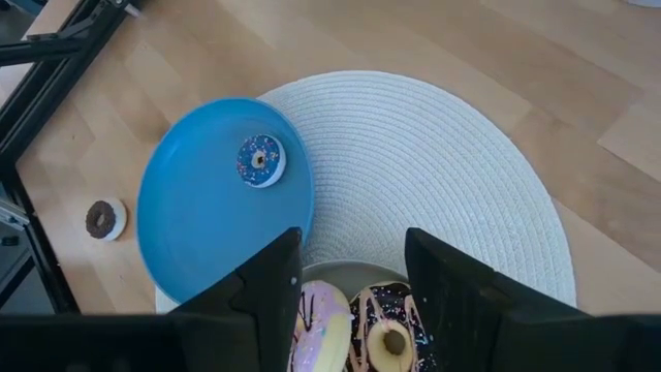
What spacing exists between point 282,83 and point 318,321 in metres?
0.24

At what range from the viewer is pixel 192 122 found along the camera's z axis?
34.8cm

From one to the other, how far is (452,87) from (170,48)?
0.35 meters

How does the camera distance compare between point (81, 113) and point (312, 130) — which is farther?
point (81, 113)

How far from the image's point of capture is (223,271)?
31.7cm

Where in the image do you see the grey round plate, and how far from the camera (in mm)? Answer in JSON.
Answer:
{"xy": [341, 271], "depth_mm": 276}

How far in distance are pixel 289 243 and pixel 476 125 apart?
0.756 ft

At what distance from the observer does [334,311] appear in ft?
0.75

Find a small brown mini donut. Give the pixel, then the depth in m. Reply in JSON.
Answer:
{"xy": [101, 219], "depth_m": 0.396}

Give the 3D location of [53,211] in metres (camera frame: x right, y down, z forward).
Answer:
(-0.380, 0.035, 0.450)

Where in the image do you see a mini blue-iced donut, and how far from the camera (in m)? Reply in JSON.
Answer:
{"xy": [259, 159], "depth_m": 0.312}

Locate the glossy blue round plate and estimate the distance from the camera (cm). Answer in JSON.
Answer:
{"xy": [197, 221], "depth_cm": 34.5}

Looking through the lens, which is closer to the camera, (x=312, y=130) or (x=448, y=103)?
(x=448, y=103)

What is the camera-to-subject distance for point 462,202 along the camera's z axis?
26.2 centimetres

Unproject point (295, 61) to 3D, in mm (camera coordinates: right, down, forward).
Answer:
(-37, -129, 345)

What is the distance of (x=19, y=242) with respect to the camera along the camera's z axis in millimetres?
447

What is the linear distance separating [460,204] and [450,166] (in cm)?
3.1

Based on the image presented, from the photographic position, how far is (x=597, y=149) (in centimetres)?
23.7

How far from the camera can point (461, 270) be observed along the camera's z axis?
0.241 feet

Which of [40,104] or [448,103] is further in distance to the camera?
[40,104]

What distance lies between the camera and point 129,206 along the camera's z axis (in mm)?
397

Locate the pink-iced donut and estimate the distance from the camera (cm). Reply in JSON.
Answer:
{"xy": [322, 314], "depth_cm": 22.9}
